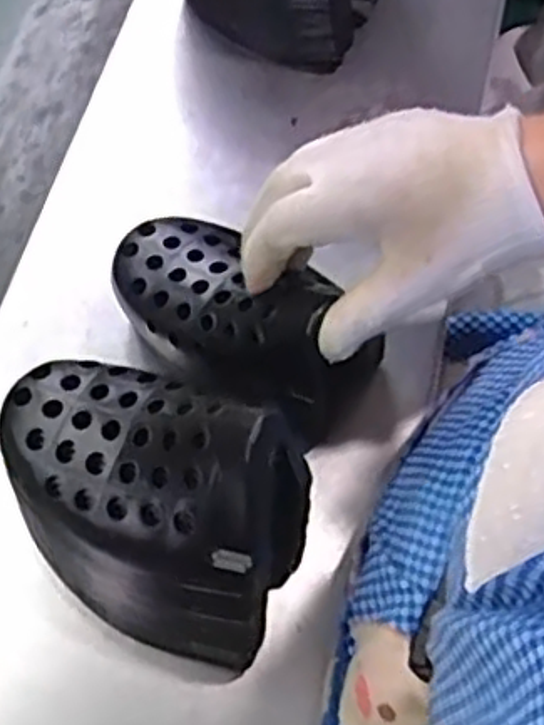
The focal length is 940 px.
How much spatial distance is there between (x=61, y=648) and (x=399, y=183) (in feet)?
0.84

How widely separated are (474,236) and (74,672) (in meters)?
0.26

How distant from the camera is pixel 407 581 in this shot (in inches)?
15.83

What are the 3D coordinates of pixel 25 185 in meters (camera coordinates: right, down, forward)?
(-0.155, -0.112, 0.583)

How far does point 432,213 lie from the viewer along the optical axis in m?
0.37

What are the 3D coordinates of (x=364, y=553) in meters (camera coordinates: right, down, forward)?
(0.041, 0.086, 0.434)

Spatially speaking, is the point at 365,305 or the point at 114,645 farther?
the point at 114,645

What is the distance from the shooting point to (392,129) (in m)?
0.38

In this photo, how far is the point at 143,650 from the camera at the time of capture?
1.432 feet

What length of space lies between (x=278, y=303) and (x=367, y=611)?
0.451 feet

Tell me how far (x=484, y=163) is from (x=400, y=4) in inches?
12.12

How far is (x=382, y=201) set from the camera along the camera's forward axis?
373 millimetres

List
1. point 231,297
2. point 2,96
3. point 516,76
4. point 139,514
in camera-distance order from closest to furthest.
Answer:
point 139,514 → point 231,297 → point 2,96 → point 516,76

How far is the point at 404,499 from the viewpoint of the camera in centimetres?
43.3

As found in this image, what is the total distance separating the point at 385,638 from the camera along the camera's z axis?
39.6 centimetres

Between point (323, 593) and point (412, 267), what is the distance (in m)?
0.17

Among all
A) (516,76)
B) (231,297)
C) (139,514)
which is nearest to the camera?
(139,514)

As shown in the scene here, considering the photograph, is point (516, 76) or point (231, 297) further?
point (516, 76)

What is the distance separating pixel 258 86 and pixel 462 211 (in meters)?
0.25

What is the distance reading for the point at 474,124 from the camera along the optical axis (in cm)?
38.0

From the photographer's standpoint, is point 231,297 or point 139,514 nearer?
point 139,514

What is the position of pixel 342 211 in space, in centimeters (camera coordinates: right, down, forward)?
(2.8, -6.0, 37.9)

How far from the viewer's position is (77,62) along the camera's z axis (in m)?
0.61
